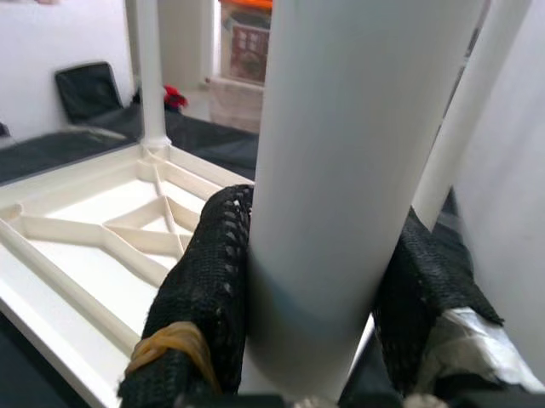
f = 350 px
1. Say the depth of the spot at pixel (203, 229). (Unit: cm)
7.2 centimeters
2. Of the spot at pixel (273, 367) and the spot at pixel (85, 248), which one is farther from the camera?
the spot at pixel (85, 248)
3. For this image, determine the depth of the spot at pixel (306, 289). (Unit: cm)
6.5 centimeters
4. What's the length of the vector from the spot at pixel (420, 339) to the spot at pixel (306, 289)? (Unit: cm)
2.2 centimeters
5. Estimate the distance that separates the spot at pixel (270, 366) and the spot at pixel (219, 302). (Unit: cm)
3.0 centimeters
